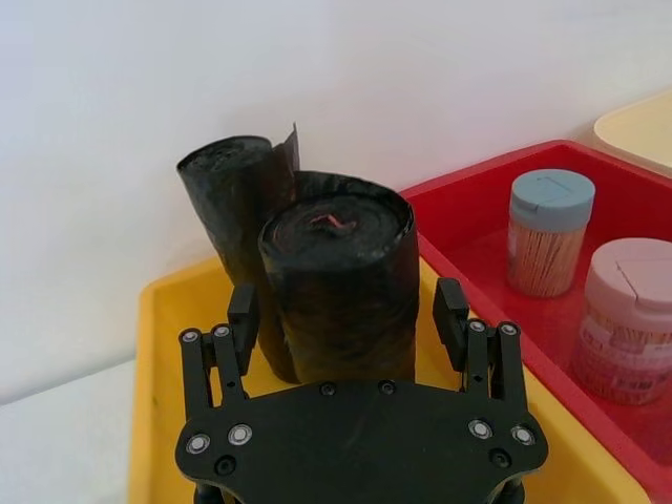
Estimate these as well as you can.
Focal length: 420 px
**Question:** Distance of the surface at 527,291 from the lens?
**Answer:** Roughly 0.305 meters from the viewpoint.

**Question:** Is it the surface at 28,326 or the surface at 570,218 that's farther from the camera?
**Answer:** The surface at 28,326 lies farther out.

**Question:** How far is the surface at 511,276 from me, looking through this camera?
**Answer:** Close to 0.312 meters.

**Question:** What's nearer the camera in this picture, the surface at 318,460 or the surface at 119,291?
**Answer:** The nearer one is the surface at 318,460.

